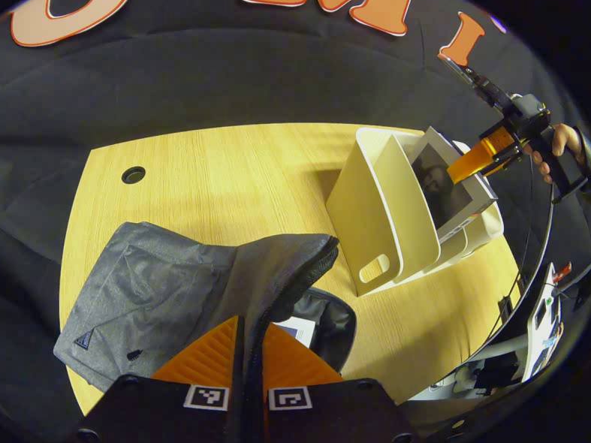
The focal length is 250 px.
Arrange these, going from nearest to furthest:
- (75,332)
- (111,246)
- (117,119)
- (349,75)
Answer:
1. (75,332)
2. (111,246)
3. (117,119)
4. (349,75)

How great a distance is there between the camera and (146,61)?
0.284m

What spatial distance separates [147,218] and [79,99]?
34.9 cm

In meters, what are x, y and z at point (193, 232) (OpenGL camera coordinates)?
(-0.175, -0.021, -0.387)

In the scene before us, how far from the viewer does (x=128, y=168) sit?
427mm

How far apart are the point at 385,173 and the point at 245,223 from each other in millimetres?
274

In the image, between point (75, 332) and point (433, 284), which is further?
point (433, 284)

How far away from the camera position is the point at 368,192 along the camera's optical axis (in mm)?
340

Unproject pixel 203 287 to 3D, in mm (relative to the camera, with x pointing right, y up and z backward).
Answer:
(-126, -106, -309)

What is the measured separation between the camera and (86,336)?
0.669ft

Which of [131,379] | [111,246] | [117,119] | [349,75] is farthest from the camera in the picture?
[349,75]

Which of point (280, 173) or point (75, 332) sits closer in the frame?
point (75, 332)

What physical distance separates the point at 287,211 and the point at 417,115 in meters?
0.636

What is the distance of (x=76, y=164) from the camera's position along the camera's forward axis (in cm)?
43.6

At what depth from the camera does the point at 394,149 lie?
372 mm

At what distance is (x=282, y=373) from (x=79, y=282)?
0.418m

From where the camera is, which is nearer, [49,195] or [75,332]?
[75,332]

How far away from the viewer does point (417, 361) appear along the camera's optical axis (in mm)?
348

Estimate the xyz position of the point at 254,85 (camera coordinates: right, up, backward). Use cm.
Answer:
(-7.1, 33.7, -43.9)

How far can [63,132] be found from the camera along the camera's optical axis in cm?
32.6

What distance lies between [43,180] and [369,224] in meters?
0.856

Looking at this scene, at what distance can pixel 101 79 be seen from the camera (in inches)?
10.48

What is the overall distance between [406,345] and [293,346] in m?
0.387
